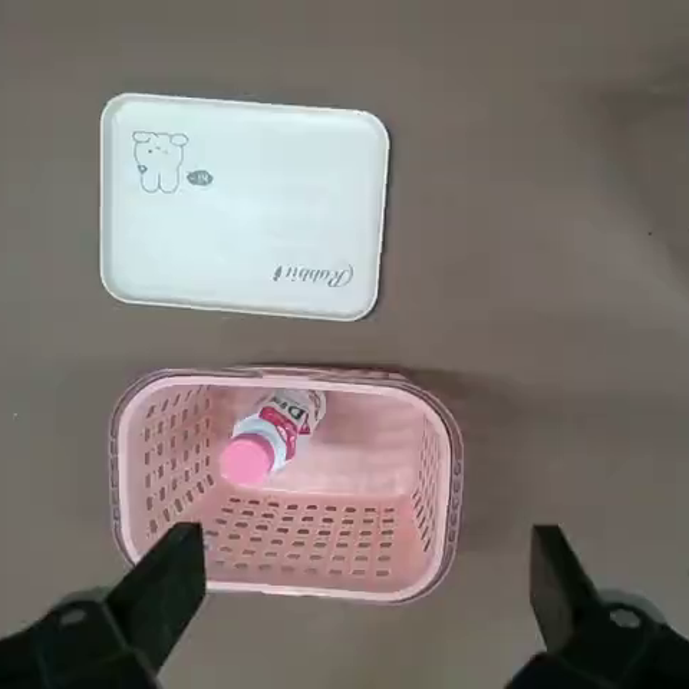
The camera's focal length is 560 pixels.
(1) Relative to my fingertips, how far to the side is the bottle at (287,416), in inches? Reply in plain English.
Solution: Taken left-right from the claw, the bottle at (287,416) is located 3.9 in left.
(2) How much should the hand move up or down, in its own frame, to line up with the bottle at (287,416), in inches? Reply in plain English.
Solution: For the arm to point straight at the bottle at (287,416), its up/down shift in the gripper's frame is 2.0 in down.
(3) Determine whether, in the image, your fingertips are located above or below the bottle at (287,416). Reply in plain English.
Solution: In the image, the fingertips are below the bottle at (287,416).
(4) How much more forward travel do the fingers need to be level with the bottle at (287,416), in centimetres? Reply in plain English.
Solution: Moving straight along its axis, the tool tip reaches the level of the bottle at (287,416) after 33.8 cm.
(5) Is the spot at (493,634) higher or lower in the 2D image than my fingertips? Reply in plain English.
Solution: The spot at (493,634) is lower in the 2D image.
